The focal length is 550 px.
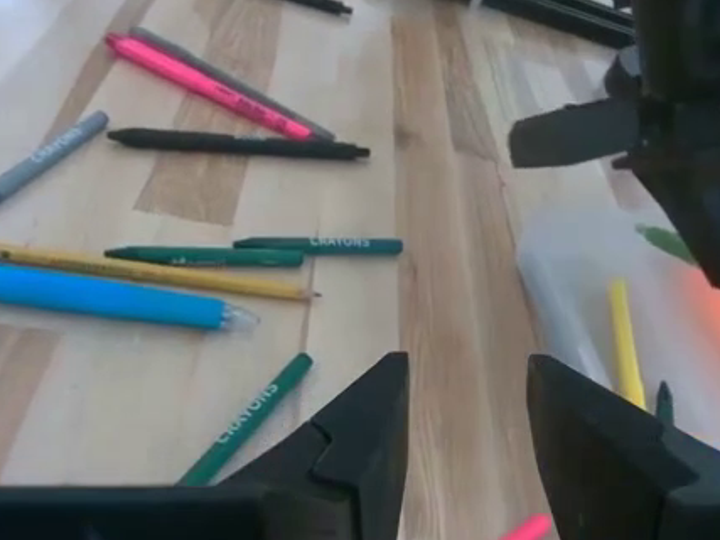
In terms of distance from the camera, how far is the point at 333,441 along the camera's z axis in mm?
69

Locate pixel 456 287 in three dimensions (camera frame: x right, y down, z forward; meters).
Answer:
(0.053, 0.010, 0.298)

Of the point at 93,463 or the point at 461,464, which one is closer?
the point at 93,463

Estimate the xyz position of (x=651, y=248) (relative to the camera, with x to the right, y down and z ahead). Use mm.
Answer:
(185, -13, 330)

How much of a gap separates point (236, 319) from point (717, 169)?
0.216m

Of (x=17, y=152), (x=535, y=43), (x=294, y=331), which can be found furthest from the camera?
(x=535, y=43)

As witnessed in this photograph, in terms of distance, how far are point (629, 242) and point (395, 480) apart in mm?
293

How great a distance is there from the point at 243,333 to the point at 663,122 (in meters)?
0.199

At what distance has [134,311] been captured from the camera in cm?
23.4

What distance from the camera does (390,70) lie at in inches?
17.25

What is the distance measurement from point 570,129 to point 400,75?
10.40 inches

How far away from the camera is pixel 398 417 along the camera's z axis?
0.083 m

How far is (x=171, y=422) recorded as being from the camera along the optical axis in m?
0.215

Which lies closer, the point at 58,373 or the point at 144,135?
the point at 58,373

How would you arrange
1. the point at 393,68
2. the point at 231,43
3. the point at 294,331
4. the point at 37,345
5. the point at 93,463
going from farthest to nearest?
the point at 393,68
the point at 231,43
the point at 294,331
the point at 37,345
the point at 93,463

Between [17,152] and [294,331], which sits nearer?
[294,331]

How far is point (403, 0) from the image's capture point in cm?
53.5

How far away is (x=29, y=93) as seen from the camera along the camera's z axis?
0.317 meters

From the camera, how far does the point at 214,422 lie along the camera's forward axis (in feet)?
0.717

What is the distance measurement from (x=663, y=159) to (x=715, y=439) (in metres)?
0.155

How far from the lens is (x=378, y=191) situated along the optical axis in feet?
1.101

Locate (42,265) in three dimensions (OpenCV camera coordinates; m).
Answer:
(-0.132, -0.002, 0.244)

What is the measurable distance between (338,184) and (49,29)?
204mm
